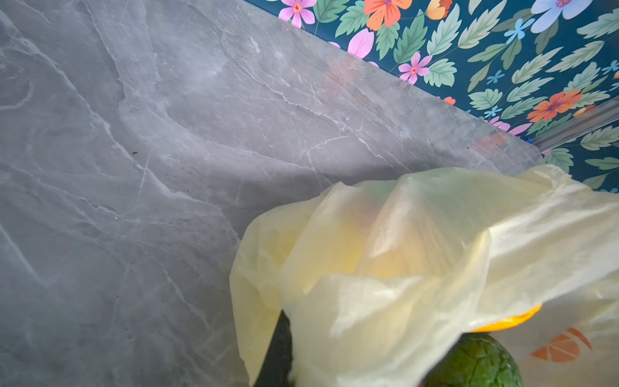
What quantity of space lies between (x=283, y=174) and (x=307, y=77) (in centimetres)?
14.8

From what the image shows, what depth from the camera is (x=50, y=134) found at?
0.145 m

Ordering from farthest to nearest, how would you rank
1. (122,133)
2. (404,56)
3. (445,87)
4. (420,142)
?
(445,87)
(404,56)
(420,142)
(122,133)

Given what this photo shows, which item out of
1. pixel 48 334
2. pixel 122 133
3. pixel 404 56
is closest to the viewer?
pixel 48 334

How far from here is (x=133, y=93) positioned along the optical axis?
0.587 feet

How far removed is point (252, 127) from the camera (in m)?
0.213

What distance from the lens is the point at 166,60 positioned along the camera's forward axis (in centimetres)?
20.4

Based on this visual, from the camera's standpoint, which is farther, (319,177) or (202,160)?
(319,177)

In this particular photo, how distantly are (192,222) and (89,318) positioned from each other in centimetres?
7.1

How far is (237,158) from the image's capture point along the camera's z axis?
19.3 centimetres

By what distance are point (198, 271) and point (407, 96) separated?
403 millimetres

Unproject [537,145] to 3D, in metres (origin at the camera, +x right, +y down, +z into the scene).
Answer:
(0.651, -0.127, 0.584)

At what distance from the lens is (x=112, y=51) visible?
0.609ft

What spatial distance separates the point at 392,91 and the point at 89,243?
41.2cm

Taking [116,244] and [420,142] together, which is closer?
[116,244]

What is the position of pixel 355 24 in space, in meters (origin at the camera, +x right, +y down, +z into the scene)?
(0.095, -0.261, 0.351)

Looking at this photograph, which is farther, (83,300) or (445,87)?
(445,87)

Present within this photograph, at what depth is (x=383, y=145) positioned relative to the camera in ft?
0.951

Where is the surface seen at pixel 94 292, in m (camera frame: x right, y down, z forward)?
(-0.116, 0.051, 0.124)

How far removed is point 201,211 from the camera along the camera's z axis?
0.164 metres

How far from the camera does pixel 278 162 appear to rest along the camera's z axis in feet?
0.688

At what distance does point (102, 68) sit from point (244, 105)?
115mm

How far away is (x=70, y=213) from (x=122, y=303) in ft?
0.203
